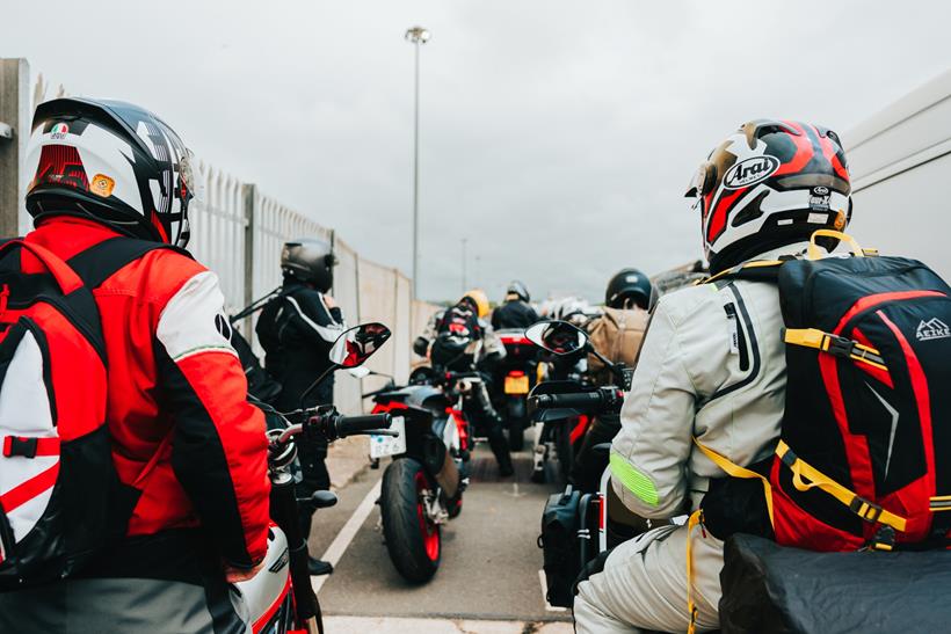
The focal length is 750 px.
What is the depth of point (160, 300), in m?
1.42
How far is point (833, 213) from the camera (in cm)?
167.9
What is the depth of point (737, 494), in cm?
153.3
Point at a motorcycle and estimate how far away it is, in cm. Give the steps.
Location: (421, 465)
Edges: (412, 581), (430, 367)
Size in pixels = √((430 - 412)² + (581 - 367)²) = 215 px
Physical size ≈ 93.0 cm
Distance = focal length × physical size / size in pixels = 750 × 93.0 / 215 = 324.4 cm
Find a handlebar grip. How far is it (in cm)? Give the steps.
Location: (568, 400)
Edges: (535, 401), (603, 398)
Size in pixels = √((603 - 535)² + (401 - 398)²) = 68 px
Physical size ≈ 18.8 cm
Distance = focal length × physical size / size in pixels = 750 × 18.8 / 68 = 207.4 cm
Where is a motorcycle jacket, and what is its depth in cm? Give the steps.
Location: (175, 400)
Edges: (95, 223), (245, 567)
Size in pixels = √((245 - 95)² + (567 - 223)²) = 375 px
Physical size ≈ 71.6 cm
Distance = focal length × physical size / size in pixels = 750 × 71.6 / 375 = 143.2 cm
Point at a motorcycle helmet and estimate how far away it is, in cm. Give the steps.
Location: (109, 168)
Edges: (30, 135), (188, 203)
Size in pixels = √((188 - 30)² + (203 - 135)²) = 172 px
Physical size ≈ 35.3 cm
Distance = focal length × physical size / size in pixels = 750 × 35.3 / 172 = 153.9 cm
